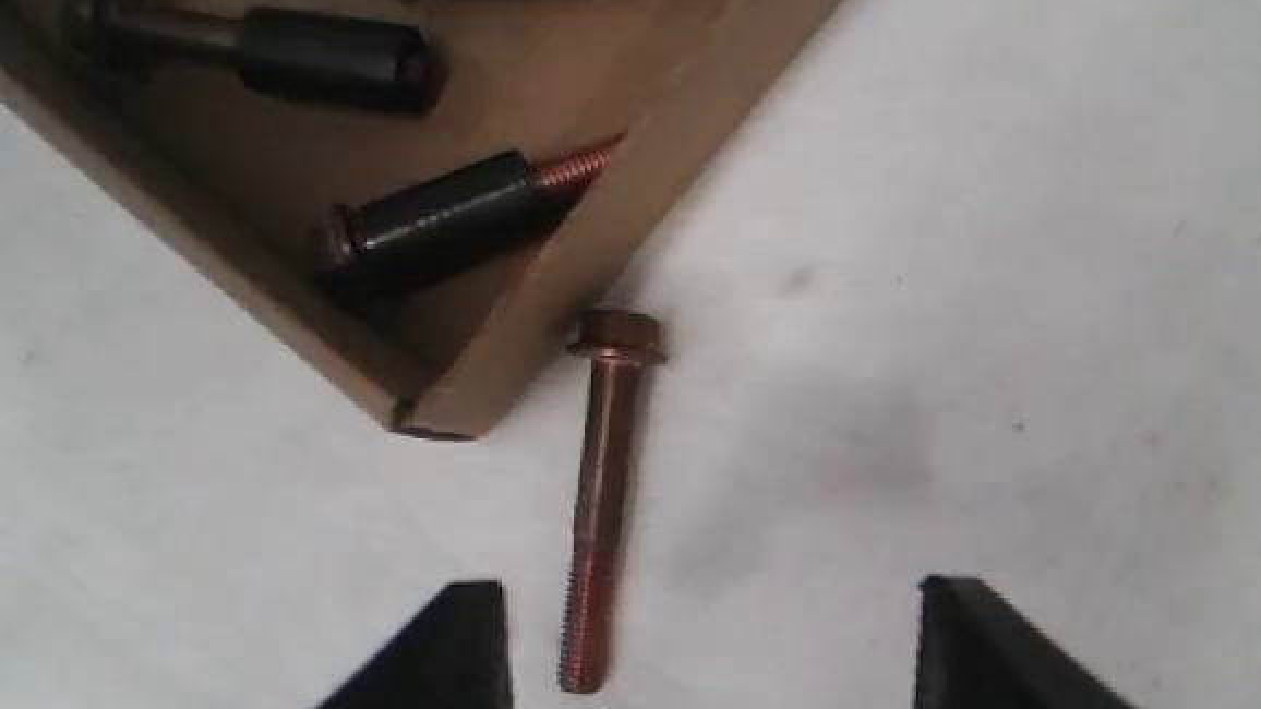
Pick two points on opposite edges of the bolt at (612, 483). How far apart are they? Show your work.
Physical span: about 7.4 cm
Endpoints: (606, 678), (618, 310)
Span in the image = sqrt((618 - 606)^2 + (678 - 310)^2) = 368 px
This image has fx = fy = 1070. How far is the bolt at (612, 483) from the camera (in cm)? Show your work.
Distance = focal length * physical span / span in the image = 1070 * 7.4 / 368 = 21.5 cm
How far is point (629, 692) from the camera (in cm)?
21.6
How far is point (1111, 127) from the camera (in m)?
0.23
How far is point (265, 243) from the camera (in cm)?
22.6
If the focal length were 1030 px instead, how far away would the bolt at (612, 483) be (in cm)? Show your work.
Distance = focal length * physical span / span in the image = 1030 * 7.4 / 368 = 20.7 cm
